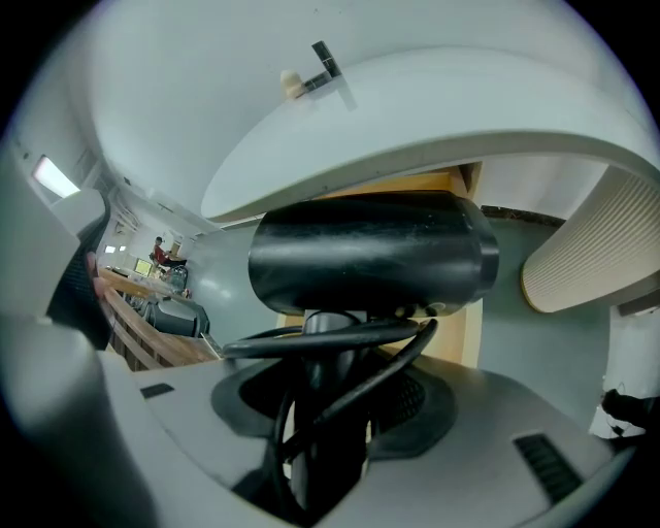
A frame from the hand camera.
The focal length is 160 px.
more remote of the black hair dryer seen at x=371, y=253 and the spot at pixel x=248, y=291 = The spot at pixel x=248, y=291.
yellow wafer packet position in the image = Can't see any yellow wafer packet.
